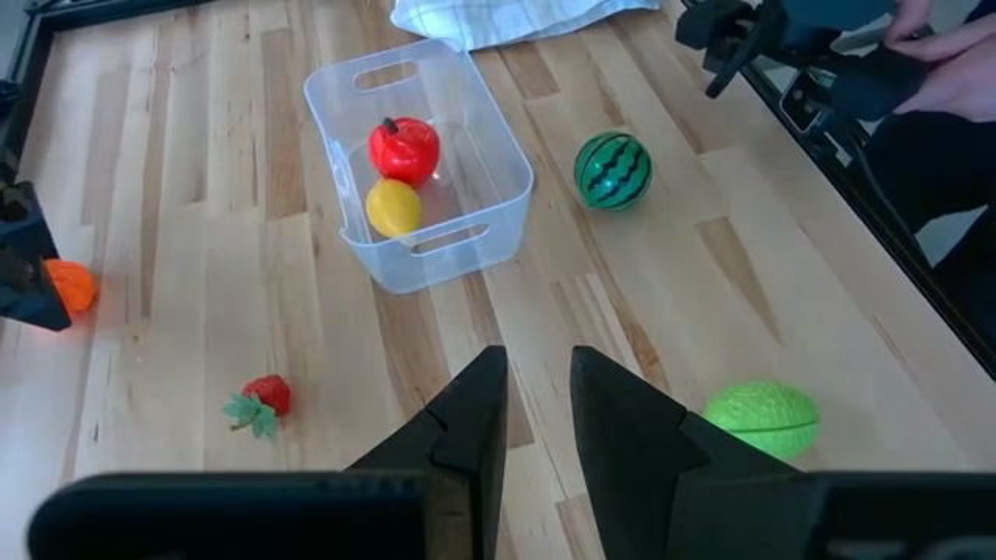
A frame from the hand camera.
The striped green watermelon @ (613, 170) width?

2.4in

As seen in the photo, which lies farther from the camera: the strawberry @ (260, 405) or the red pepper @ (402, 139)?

the red pepper

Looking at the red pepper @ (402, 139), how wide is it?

2.2in

